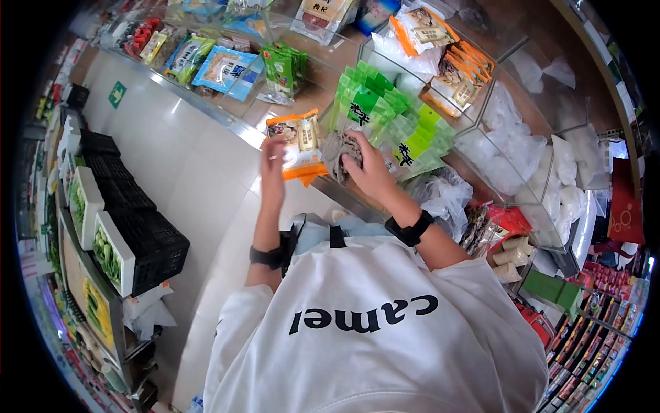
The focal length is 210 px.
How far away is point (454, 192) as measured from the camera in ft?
1.70

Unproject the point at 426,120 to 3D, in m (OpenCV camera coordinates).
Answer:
(0.207, -0.196, 0.433)

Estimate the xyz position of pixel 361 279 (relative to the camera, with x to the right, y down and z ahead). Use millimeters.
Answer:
(31, 96, 257)

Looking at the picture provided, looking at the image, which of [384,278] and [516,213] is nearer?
[384,278]

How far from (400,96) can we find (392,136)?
0.339ft

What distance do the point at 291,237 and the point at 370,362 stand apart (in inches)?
11.62

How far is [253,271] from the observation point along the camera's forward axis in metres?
0.33

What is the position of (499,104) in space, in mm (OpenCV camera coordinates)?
(484, -300, 436)

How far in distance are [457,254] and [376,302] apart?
0.657 feet

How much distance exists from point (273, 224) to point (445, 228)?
465mm

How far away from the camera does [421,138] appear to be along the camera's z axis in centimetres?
43.4

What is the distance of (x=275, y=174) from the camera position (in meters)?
0.33

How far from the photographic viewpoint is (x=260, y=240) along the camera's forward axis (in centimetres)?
33.7

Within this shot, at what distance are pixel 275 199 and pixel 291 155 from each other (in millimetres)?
157

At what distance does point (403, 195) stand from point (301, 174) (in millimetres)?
226

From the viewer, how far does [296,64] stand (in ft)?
1.75

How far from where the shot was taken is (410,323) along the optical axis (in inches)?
6.73

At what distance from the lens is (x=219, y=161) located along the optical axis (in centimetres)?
111.7

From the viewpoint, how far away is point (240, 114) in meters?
0.64
